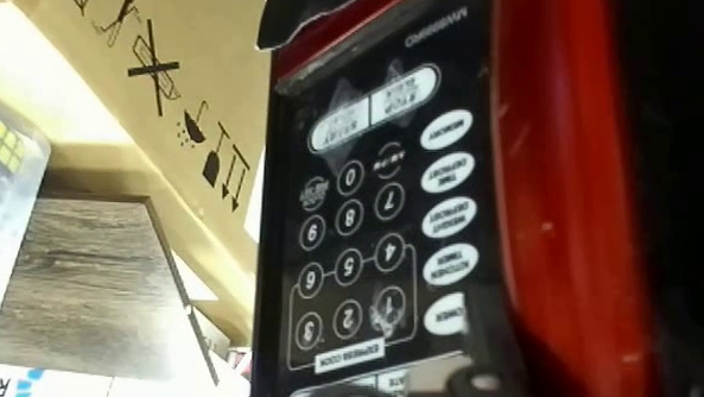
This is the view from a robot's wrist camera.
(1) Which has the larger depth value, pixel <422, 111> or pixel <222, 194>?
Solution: Pixel <222, 194>
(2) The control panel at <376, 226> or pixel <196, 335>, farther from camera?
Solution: Pixel <196, 335>
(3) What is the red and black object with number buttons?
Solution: A microwave oven
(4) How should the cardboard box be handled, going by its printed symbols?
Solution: Keep it dry and upright, with the printed arrows pointing up.
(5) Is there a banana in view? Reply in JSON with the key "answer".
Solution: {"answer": "no"}
